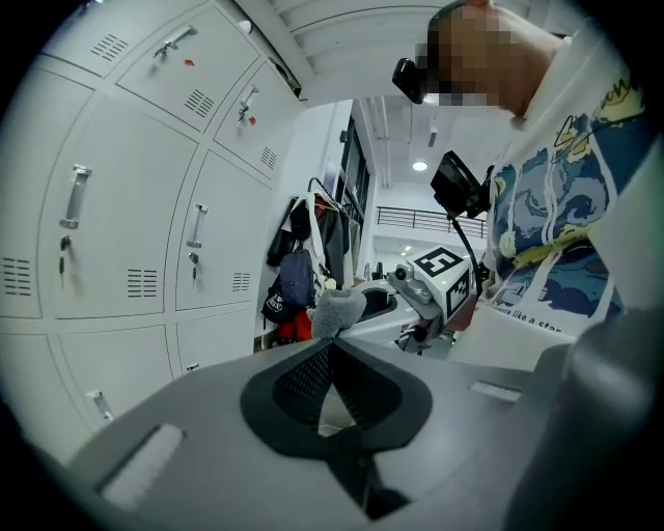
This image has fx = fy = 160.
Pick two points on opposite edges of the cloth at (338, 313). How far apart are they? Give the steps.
True size: about 5.1 cm
Edge pixels: (310, 313), (362, 313)
Size in pixels = 362 - 310 = 52 px
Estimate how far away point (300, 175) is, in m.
1.402
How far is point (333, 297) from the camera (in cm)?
14.3
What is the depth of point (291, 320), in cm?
117.5
